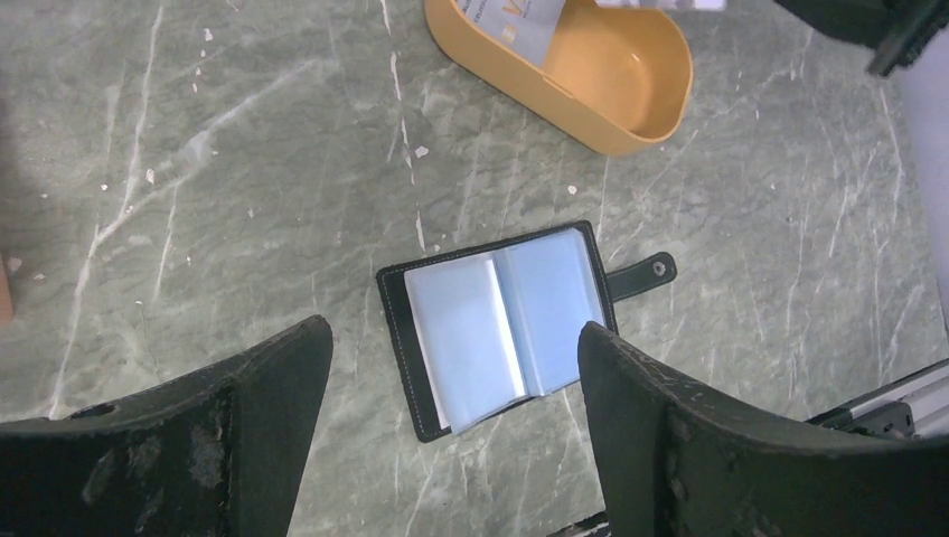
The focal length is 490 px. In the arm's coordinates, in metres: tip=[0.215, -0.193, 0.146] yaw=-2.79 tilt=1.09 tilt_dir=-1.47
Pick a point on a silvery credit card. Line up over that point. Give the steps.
Silvery credit card: at (518, 21)
Where the gripper would land: (355, 333)
Error right in the picture ≈ 0.081 m
Error up in the picture ≈ 0.192 m
Picture right, in the arm's axes = (cos(yaw), sin(yaw)) = (cos(-2.79), sin(-2.79)) = (-0.939, -0.344)
Picture up, in the arm's axes = (-sin(yaw), cos(yaw)) = (0.344, -0.939)
Move = error right × picture right + error up × picture up = 0.081 × (-0.939, -0.344) + 0.192 × (0.344, -0.939) = (-0.010, -0.208) m
New position = tip + move = (0.215, -0.193) + (-0.010, -0.208) = (0.205, -0.401) m
Distance to move = √((-0.010)² + (-0.208)²) = 0.208 m
Lined up before moving (within 0.02 m)? 0.208 ≥ 0.02, so no
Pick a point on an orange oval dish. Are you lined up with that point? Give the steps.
Orange oval dish: at (608, 88)
Where the gripper would land: (355, 333)
Error right in the picture ≈ 0.175 m
Error up in the picture ≈ 0.185 m
Picture right, in the arm's axes = (cos(yaw), sin(yaw)) = (cos(-2.79), sin(-2.79)) = (-0.939, -0.344)
Picture up, in the arm's axes = (-sin(yaw), cos(yaw)) = (0.344, -0.939)
Move = error right × picture right + error up × picture up = 0.175 × (-0.939, -0.344) + 0.185 × (0.344, -0.939) = (-0.101, -0.234) m
New position = tip + move = (0.215, -0.193) + (-0.101, -0.234) = (0.114, -0.427) m
Distance to move = √((-0.101)² + (-0.234)²) = 0.255 m
Lined up (within 0.02 m)? 0.255 ≥ 0.02, so no
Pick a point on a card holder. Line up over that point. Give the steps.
Card holder: at (627, 282)
Where the gripper would land: (355, 333)
Error right in the picture ≈ 0.193 m
Error up in the picture ≈ 0.041 m
Picture right, in the arm's axes = (cos(yaw), sin(yaw)) = (cos(-2.79), sin(-2.79)) = (-0.939, -0.344)
Picture up, in the arm's axes = (-sin(yaw), cos(yaw)) = (0.344, -0.939)
Move = error right × picture right + error up × picture up = 0.193 × (-0.939, -0.344) + 0.041 × (0.344, -0.939) = (-0.167, -0.105) m
New position = tip + move = (0.215, -0.193) + (-0.167, -0.105) = (0.048, -0.298) m
Distance to move = √((-0.167)² + (-0.105)²) = 0.197 m
Lined up before moving (within 0.02 m)? 0.197 ≥ 0.02, so no
